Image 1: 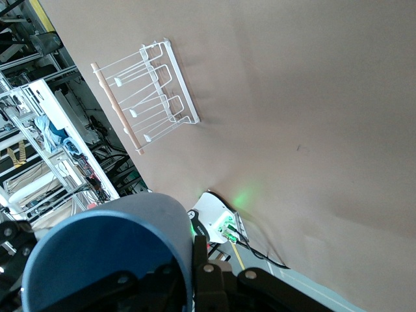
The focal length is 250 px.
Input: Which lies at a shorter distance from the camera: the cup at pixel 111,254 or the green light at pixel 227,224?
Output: The cup.
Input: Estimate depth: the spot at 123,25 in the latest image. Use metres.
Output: About 0.713 meters.
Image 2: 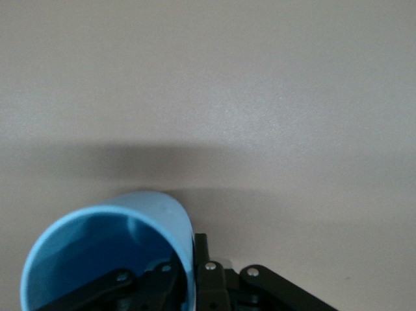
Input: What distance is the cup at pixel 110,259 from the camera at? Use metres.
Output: About 0.180 meters.
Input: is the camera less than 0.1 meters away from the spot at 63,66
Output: No.
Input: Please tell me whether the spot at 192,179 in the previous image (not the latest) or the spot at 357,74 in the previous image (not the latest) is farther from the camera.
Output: The spot at 192,179 in the previous image (not the latest).
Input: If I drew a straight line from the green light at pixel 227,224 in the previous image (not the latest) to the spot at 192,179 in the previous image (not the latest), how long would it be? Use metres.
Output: About 0.221 meters.
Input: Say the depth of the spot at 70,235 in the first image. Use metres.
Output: About 0.145 meters.
